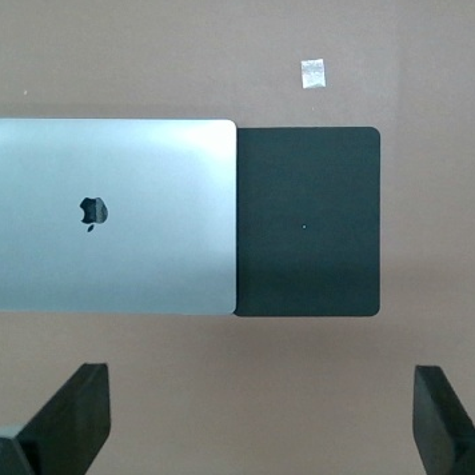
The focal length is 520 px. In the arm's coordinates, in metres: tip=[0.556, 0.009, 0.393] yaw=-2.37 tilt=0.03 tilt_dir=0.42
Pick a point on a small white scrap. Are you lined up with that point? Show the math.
Small white scrap: at (315, 74)
Spot straight below the gripper: (297, 211)
Offset right in the picture ≈ 0.021 m
Offset up in the picture ≈ 0.147 m
Picture right, in the arm's axes = (cos(yaw), sin(yaw)) = (cos(-2.37), sin(-2.37)) = (-0.717, -0.697)
Picture up, in the arm's axes = (-sin(yaw), cos(yaw)) = (0.697, -0.717)
Move = offset right × picture right + offset up × picture up = 0.021 × (-0.717, -0.697) + 0.147 × (0.697, -0.717) = (0.087, -0.120) m
Target = tip + move = (0.556, 0.009) + (0.087, -0.120) = (0.643, -0.111) m
Distance to move = √(0.087² + (-0.120)²) = 0.148 m
Lined up (within 0.02 m)? 0.148 ≥ 0.02, so no
